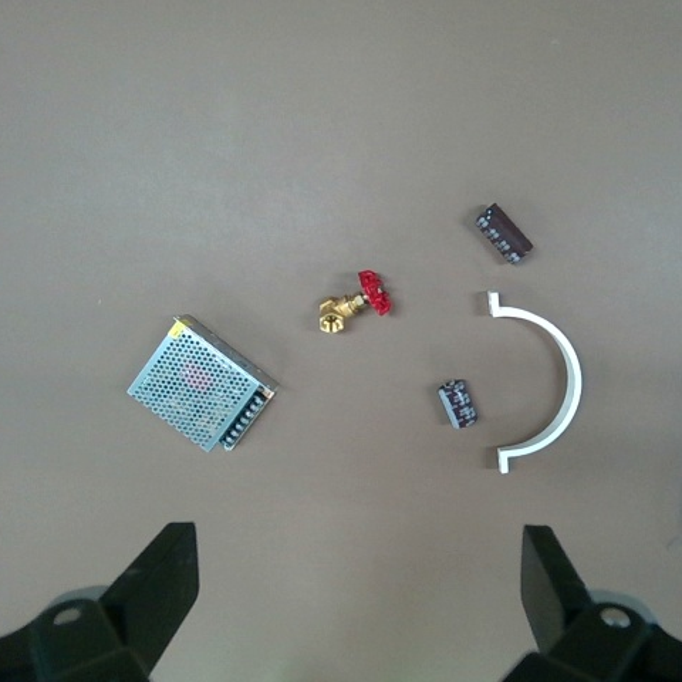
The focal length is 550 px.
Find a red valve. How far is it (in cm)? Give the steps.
Location: (371, 287)
Edge pixels: (363, 270), (385, 313)
Apparent size = √((385 - 363)² + (313 - 270)²) = 48 px
Physical size ≈ 4.9 cm
Depth = focal length · physical size / apparent size = 550 · 4.9 / 48 = 56.1 cm
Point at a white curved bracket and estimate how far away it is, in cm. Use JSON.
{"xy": [554, 429], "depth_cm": 59.5}
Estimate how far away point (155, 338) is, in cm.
61.2
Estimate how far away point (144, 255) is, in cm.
60.0
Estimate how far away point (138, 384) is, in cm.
58.6
